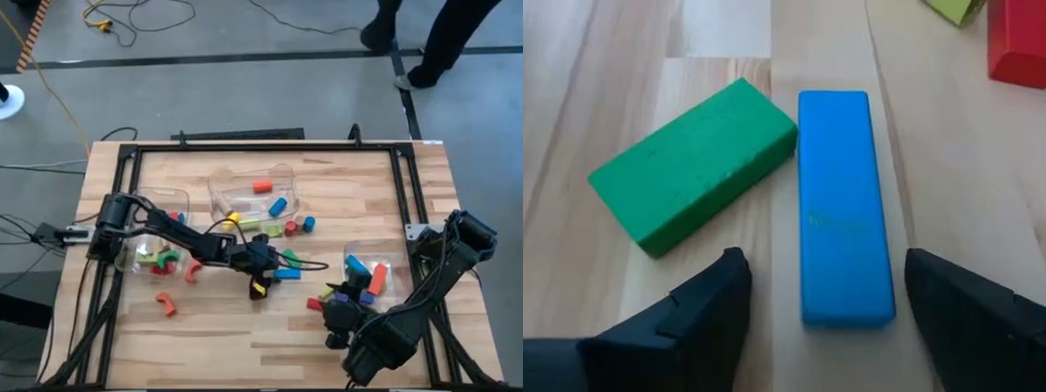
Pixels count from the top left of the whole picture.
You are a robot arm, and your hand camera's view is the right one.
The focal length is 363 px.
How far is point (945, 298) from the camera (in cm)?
8.2
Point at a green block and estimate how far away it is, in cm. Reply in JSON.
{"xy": [695, 162], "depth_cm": 10.1}
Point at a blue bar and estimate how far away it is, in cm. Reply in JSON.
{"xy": [845, 206], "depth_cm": 9.7}
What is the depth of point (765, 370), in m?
0.09
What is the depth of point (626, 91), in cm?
12.8
